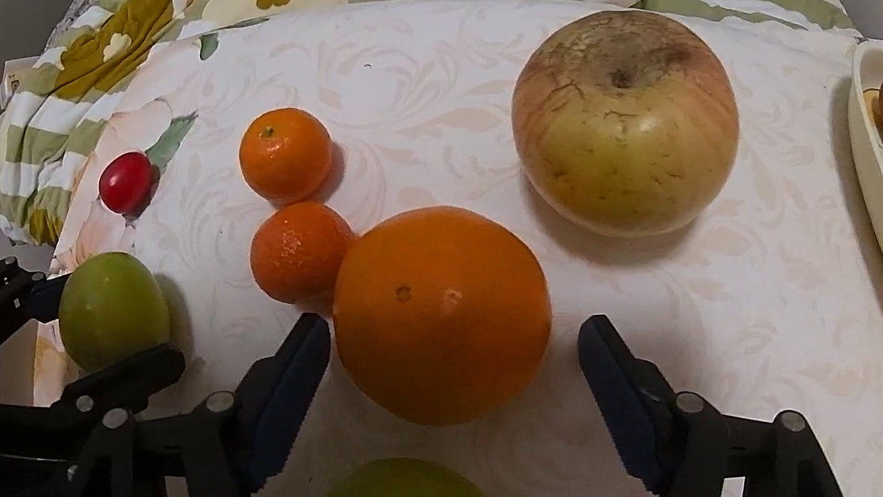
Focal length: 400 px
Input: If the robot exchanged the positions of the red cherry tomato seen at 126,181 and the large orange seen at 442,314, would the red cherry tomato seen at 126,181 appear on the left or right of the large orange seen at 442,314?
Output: Right
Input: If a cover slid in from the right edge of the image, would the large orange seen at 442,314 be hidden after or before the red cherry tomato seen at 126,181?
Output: Before
